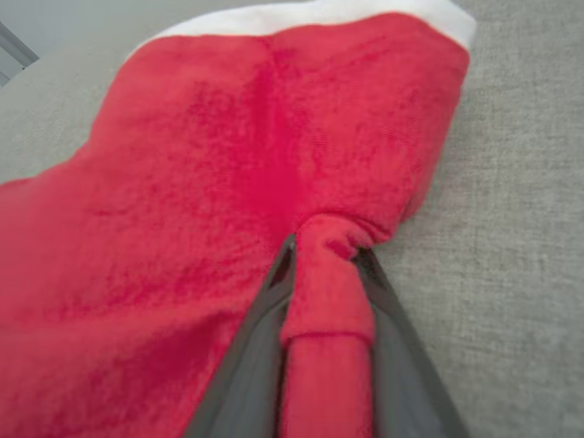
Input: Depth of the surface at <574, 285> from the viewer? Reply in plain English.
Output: About 2.9 inches.
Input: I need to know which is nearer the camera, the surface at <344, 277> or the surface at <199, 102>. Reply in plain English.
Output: Going with the surface at <344, 277>.
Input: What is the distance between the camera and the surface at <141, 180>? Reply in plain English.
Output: About 3.9 inches from the camera.
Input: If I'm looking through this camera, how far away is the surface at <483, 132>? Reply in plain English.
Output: 4.0 inches or so.
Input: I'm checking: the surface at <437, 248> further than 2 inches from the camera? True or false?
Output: True
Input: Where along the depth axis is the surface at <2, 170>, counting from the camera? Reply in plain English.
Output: 9.7 inches, roughly.
